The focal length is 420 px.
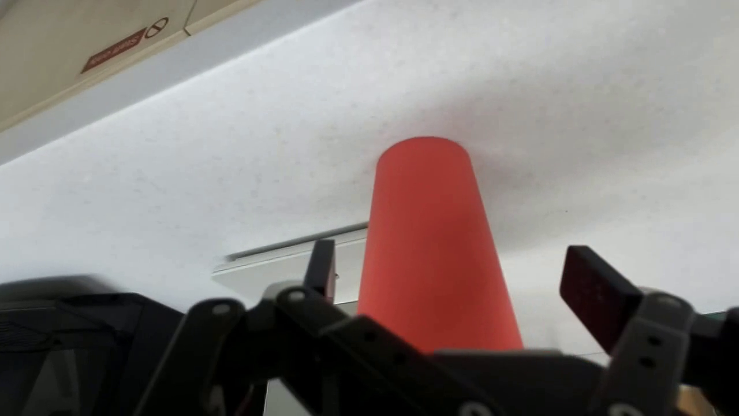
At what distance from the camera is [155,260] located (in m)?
0.380

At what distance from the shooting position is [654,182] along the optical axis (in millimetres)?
276

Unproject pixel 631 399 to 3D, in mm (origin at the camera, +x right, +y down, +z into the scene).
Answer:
(44, 32, 72)

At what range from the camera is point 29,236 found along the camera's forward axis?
13.65 inches

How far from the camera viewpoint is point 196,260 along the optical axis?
37.6 centimetres

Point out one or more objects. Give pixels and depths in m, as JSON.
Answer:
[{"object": "red cup", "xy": [434, 243], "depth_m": 0.184}]

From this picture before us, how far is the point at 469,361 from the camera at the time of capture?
9.3 centimetres

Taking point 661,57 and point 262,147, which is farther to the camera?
point 262,147

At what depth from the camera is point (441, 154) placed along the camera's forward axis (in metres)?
0.229

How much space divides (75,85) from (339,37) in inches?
10.59

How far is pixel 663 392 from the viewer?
75 mm

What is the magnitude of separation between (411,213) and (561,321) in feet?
1.264

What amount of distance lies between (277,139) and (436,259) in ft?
0.404

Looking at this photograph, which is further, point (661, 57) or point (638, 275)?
point (638, 275)

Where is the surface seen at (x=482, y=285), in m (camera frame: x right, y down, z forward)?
(0.046, 0.031, 0.175)

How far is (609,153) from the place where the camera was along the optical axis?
25.2 cm

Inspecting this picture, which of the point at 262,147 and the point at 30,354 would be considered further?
the point at 30,354

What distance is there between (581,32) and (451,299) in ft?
0.425
